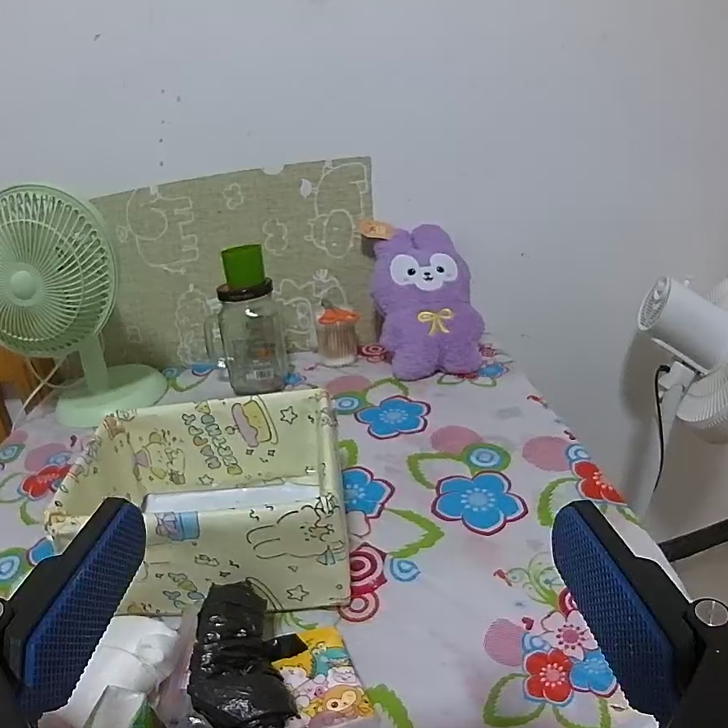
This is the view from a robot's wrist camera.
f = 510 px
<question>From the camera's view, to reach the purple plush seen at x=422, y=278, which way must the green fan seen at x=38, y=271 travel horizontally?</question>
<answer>right</answer>
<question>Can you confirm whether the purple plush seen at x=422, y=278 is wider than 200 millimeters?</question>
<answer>nope</answer>
